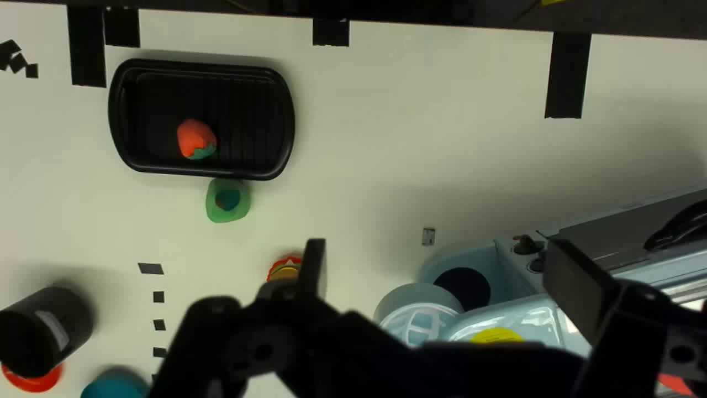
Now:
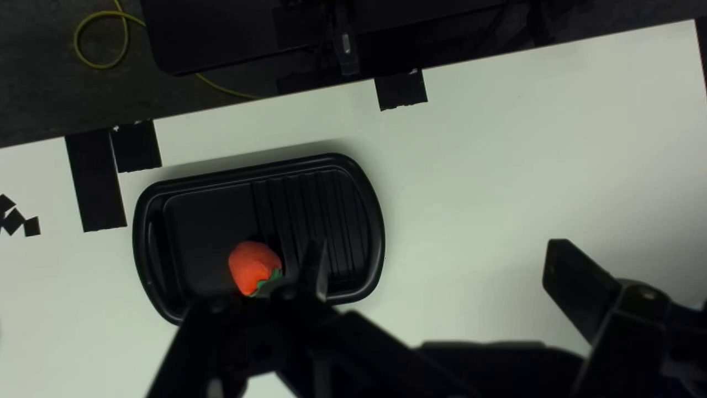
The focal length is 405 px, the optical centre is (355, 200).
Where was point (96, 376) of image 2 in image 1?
[66, 195]
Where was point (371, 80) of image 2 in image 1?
[310, 20]
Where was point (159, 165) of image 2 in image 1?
[137, 46]
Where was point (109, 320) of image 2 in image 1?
[82, 156]
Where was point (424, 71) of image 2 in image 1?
[351, 22]
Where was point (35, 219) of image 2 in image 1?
[35, 65]
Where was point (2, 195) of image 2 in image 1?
[11, 40]
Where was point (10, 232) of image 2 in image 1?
[14, 71]
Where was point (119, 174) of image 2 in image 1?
[106, 46]
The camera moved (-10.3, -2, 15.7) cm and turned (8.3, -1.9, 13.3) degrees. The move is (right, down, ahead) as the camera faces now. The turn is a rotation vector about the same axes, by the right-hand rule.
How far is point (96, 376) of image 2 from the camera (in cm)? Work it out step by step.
Match in image 1: (66, 195)
Lens distortion: small
With the camera's turn undone = (66, 195) rotated by (-8.3, 1.9, -13.3) degrees = (93, 318)
Shift in y = 318 - 376 = -58 px
Pixels from centre = 318 - 200 = 118 px
Depth = (focal length × move down - pixels from centre × move ahead) / shift = (405 × (-2) - 118 × 15.7) / (-58) = (-810 - 1852.6) / (-58) = -2662.6 / (-58) = 45.9 cm
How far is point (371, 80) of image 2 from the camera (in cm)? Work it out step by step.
Match in image 1: (310, 20)
Lens distortion: small
With the camera's turn undone = (310, 20) rotated by (-8.3, 1.9, -13.3) degrees = (294, 99)
Shift in x = 294 - 371 = -77 px
Pixels from centre = 294 - 355 = -61 px
Depth = (focal length × move right - pixels from centre × move ahead) / shift = (405 × (-10.3) - (-61) × 15.7) / (-77) = (-4171.5 - (-957.7)) / (-77) = -3213.8 / (-77) = 41.7 cm
